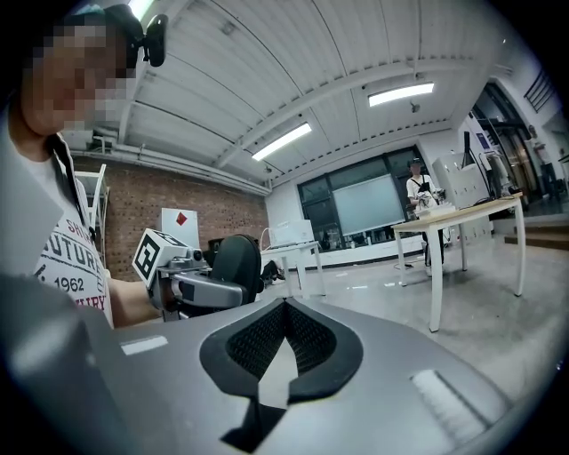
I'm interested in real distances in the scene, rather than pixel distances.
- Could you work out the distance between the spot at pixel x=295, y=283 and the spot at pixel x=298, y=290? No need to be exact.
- 0.4m
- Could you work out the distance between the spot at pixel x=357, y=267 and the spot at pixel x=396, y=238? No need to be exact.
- 1.6m
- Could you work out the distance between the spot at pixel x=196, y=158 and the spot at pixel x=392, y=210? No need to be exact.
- 4.5m
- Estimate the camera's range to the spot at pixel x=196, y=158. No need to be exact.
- 2.3m
